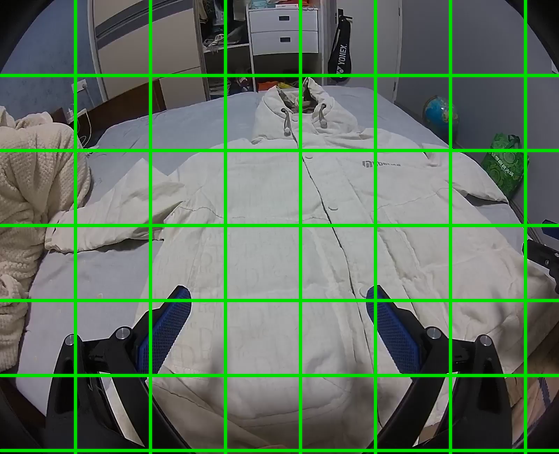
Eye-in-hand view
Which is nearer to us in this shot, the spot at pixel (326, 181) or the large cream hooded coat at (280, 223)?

large cream hooded coat at (280, 223)

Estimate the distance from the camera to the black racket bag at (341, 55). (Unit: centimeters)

146.8

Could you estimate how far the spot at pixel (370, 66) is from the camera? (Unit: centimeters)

156.8

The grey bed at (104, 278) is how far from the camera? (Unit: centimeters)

25.4

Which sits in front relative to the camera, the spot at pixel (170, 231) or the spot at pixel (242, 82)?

spot at pixel (170, 231)

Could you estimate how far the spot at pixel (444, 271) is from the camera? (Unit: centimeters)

19.5

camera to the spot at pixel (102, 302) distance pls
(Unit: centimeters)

22.5

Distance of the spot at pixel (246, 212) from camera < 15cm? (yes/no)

No.

